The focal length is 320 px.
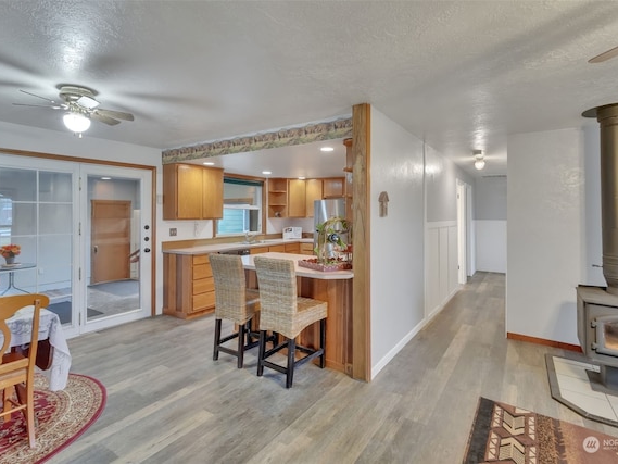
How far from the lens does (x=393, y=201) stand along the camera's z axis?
127 inches

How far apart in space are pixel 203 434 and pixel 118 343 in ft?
6.84

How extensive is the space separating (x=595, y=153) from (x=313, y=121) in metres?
2.87

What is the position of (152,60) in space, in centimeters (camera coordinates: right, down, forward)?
(-95, -104, 198)

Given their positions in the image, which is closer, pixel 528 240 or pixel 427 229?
pixel 528 240

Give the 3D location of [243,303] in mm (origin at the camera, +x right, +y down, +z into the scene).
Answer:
(-583, 644, 2927)

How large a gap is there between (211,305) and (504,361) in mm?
3709

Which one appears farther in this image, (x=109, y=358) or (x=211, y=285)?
(x=211, y=285)

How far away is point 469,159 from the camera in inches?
205

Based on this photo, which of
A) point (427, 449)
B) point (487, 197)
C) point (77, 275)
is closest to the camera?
point (427, 449)

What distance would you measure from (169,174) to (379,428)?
4.08m

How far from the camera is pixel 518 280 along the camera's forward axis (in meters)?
3.62

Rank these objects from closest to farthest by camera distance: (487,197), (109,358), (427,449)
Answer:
1. (427,449)
2. (109,358)
3. (487,197)

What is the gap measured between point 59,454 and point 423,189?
13.4 ft

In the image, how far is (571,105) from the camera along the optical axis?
105 inches

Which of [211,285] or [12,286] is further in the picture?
[211,285]

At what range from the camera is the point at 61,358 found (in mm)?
2259

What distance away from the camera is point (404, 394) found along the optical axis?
2.53 metres

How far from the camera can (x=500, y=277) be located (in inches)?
281

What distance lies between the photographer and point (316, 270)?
9.60ft

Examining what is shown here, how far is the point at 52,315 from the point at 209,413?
126 cm

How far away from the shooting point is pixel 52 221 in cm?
371

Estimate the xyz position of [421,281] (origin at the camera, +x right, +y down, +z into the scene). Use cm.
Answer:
(142, 63, 403)
